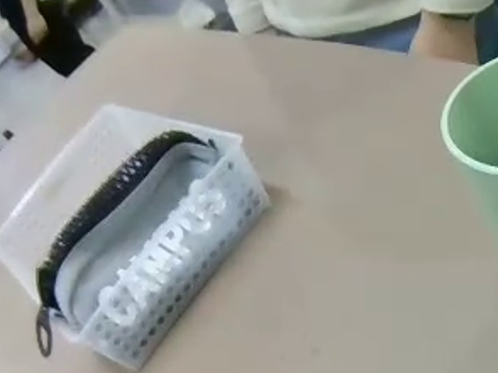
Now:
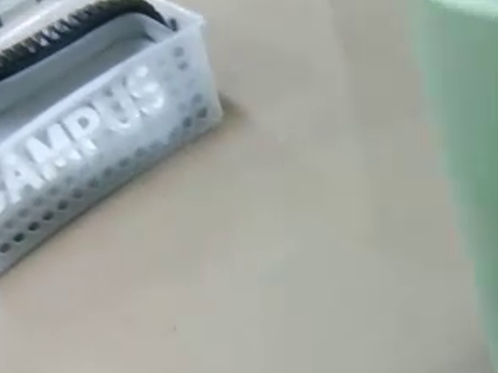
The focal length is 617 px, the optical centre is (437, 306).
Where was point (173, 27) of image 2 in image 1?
[212, 145]
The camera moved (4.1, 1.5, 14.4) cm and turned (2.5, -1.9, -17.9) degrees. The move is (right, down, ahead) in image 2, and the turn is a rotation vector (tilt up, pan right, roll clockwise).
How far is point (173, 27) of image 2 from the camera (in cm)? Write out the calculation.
In image 1: (212, 145)
Lens distortion: too large to triangulate
Depth ≈ 31.1 cm
